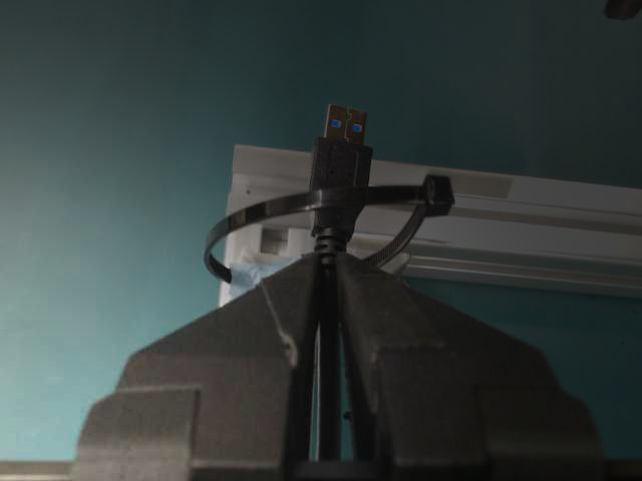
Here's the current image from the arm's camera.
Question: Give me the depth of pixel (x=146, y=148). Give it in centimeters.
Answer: 23.6

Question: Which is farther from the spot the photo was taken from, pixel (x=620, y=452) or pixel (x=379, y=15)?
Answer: pixel (x=379, y=15)

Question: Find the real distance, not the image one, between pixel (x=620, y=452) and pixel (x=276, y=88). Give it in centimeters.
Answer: 17.9

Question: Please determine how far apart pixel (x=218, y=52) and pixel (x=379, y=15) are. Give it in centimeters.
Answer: 7.2

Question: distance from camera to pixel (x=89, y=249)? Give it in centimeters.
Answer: 21.8

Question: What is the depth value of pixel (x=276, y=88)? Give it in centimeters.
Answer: 25.5

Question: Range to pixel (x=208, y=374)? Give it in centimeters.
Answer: 7.7

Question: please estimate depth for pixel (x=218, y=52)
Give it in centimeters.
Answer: 25.9

